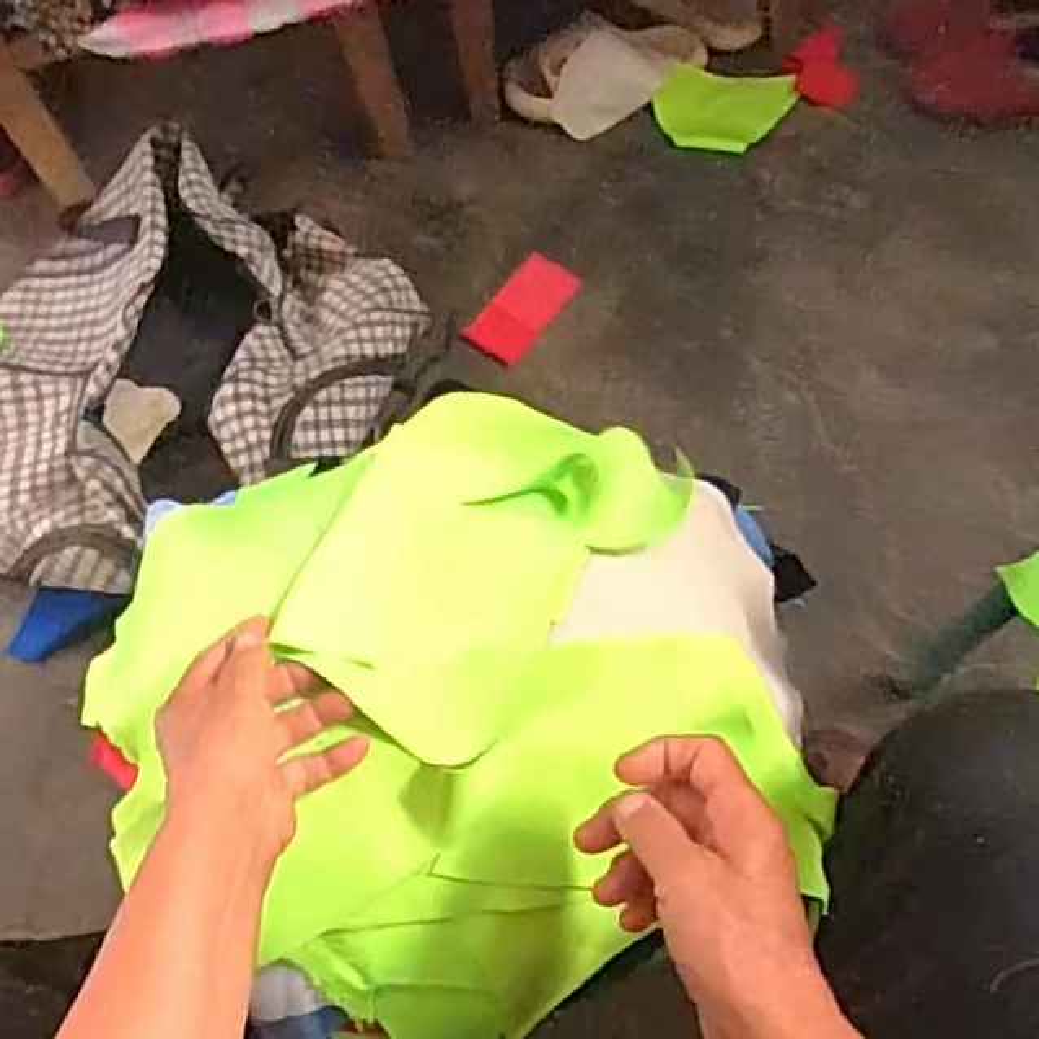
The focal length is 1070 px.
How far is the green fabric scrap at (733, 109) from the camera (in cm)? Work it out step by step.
Endpoints: (651, 97), (791, 110)
Real size ≈ 16.0 cm
Apparent size = √((791 − 651)² + (110 − 97)²) = 141 px
Depth = focal length × real size / apparent size = 1070 × 16.0 / 141 = 121.4 cm
